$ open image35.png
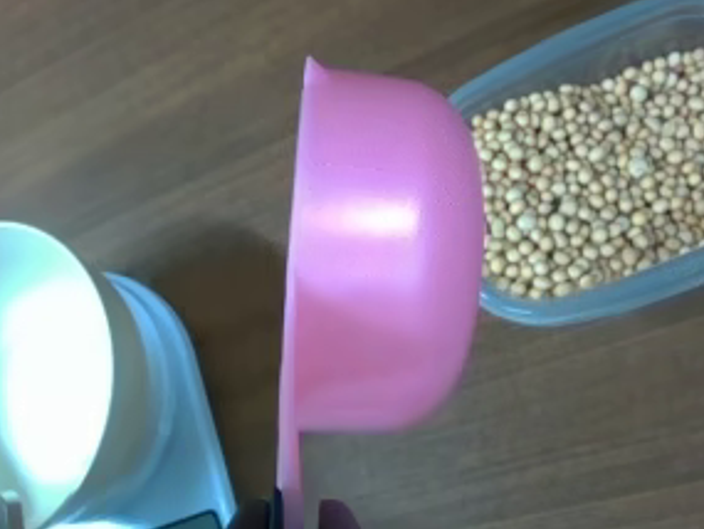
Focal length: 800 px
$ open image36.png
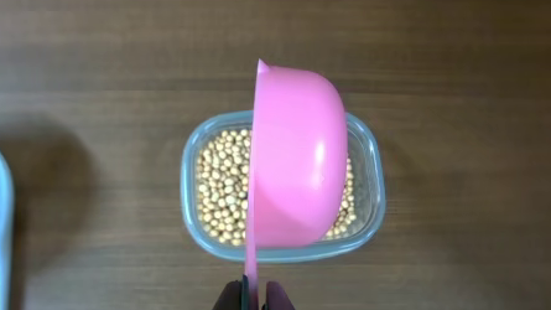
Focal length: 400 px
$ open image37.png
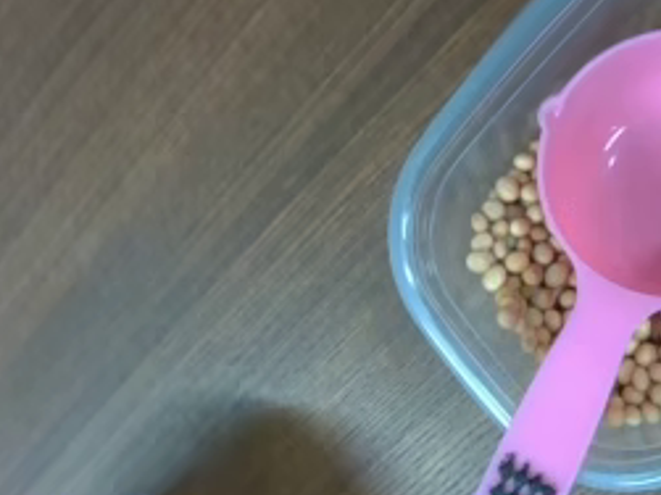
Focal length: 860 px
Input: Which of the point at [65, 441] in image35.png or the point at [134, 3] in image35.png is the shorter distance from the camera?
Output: the point at [65, 441] in image35.png
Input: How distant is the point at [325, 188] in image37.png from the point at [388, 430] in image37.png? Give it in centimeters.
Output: 9.6 centimetres
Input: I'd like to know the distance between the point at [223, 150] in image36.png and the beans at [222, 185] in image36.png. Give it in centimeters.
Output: 2.9 centimetres
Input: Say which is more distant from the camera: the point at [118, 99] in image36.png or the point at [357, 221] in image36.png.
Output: the point at [118, 99] in image36.png
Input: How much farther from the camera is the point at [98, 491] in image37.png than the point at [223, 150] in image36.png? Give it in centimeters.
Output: 7.6 centimetres
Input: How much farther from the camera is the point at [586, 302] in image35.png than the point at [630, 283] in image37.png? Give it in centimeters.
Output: 12.5 centimetres
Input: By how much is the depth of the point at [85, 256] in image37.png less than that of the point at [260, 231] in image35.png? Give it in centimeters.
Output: 6.3 centimetres
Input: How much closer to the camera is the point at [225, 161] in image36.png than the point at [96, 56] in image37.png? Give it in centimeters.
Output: 7.8 centimetres
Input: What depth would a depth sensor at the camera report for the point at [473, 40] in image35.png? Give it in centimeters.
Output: 45.0 centimetres
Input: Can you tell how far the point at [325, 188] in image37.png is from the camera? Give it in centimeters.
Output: 33.8 centimetres
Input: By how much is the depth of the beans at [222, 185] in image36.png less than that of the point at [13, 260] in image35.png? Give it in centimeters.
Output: 10.9 centimetres
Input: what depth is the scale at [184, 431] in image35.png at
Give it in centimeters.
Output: 43.3 centimetres
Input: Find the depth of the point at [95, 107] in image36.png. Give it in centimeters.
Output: 39.0 centimetres
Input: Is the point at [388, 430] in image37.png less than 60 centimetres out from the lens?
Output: yes
